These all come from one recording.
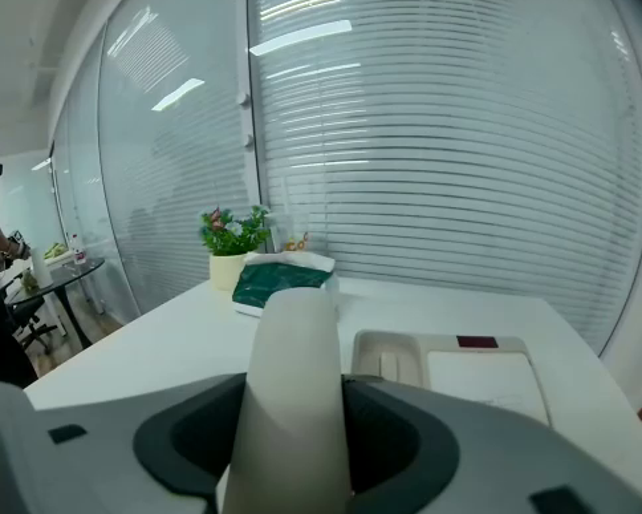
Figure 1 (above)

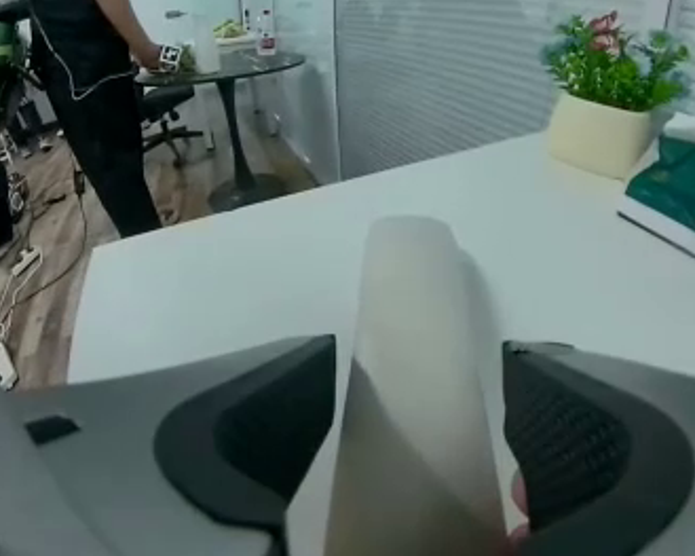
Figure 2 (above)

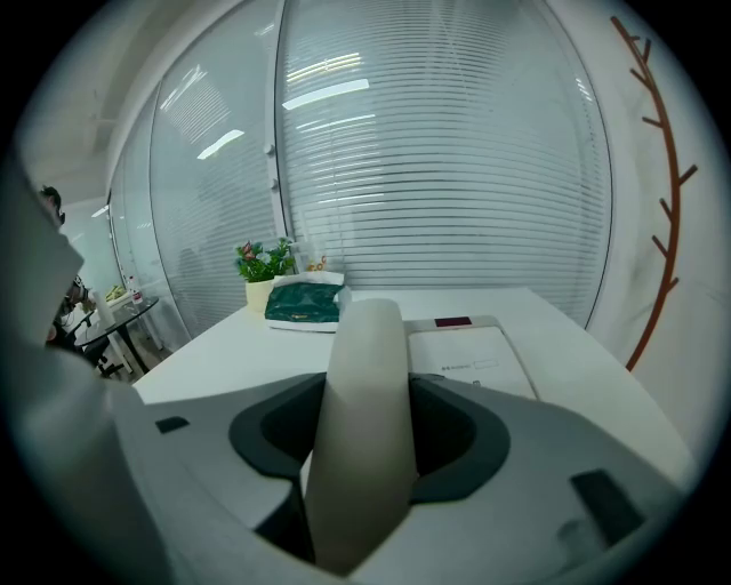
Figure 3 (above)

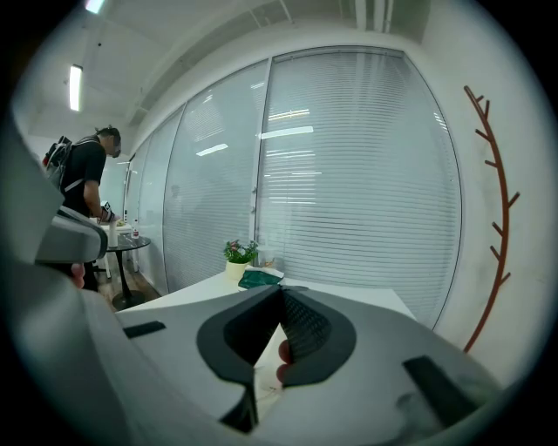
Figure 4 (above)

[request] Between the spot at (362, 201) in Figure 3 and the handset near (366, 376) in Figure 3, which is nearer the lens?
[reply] the handset near (366, 376) in Figure 3
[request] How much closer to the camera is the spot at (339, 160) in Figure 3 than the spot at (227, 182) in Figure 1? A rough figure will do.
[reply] 113 millimeters
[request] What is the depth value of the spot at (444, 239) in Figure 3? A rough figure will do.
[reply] 409 millimeters
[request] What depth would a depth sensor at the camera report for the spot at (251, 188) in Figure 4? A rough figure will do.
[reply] 676 millimeters
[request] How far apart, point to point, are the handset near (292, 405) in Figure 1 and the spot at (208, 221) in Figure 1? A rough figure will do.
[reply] 402 millimeters
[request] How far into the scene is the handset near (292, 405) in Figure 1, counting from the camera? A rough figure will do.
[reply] 82 millimeters
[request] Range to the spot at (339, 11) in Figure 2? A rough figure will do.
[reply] 893 millimeters
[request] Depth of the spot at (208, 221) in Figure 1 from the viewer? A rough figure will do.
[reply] 381 millimeters
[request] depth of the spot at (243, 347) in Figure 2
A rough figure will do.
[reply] 170 millimeters
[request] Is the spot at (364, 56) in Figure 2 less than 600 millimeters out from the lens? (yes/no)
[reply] no
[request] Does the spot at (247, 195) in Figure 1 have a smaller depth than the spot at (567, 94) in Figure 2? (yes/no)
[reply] no
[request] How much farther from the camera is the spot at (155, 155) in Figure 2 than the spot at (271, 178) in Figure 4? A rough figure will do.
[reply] 1665 millimeters
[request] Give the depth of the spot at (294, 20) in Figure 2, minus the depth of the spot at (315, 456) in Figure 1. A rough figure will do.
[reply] 1240 millimeters
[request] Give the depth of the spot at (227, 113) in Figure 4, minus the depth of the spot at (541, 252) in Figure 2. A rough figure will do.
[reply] 581 millimeters
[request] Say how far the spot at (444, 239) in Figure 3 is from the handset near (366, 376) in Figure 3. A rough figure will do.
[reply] 416 millimeters
